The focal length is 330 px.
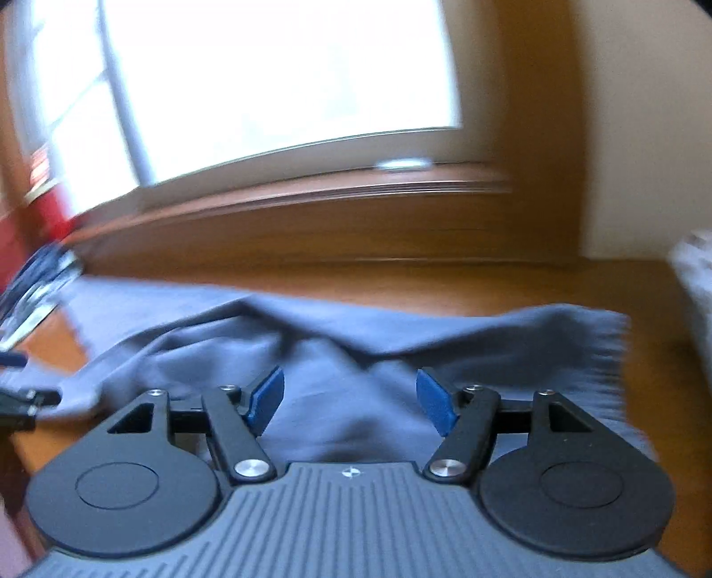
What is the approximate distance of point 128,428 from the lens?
0.214 feet

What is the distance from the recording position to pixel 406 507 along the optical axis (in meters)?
0.045

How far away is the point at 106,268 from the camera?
684 mm

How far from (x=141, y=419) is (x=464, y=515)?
7.8 cm

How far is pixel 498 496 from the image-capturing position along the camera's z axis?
4.5cm

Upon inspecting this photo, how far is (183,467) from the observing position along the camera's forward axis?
0.051 meters

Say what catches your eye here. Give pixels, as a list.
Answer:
- window (276, 89)

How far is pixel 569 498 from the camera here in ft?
0.134

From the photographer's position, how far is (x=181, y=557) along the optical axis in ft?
0.104

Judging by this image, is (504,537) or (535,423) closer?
(504,537)

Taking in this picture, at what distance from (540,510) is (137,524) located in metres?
0.064

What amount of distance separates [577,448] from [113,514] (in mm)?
88

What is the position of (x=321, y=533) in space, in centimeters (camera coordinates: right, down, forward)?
(-0.5, 3.5, 4.0)

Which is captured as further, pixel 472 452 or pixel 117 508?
pixel 472 452

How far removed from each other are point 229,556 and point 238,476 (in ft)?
0.060

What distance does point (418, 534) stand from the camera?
0.040 metres

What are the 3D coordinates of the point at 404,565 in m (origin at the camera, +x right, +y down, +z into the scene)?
(0.007, 0.036, 0.034)
